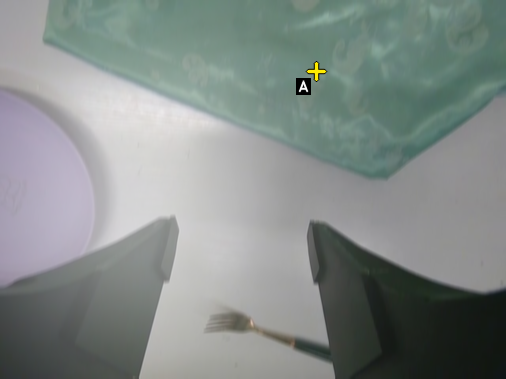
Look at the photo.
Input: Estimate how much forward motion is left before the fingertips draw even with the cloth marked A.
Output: 18.8 centimetres
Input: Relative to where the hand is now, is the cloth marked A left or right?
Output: right
